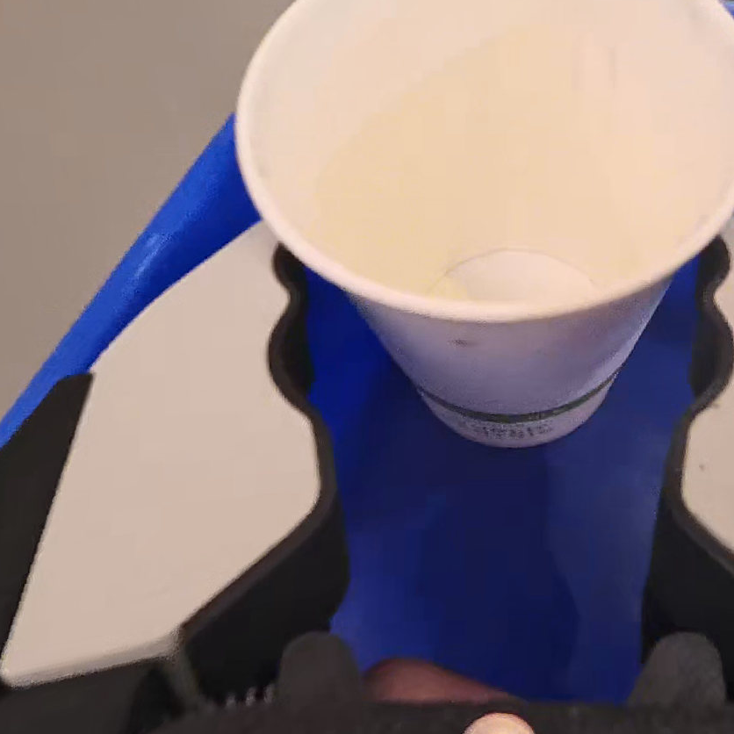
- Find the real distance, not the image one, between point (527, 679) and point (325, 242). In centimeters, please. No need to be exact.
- About 12 cm
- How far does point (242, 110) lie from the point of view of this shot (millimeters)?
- About 115 mm
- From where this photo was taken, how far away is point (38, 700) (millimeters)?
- About 67 mm
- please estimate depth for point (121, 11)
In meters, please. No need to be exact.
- About 0.31 m
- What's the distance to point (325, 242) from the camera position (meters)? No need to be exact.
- About 0.13 m
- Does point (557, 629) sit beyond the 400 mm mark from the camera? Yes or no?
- No
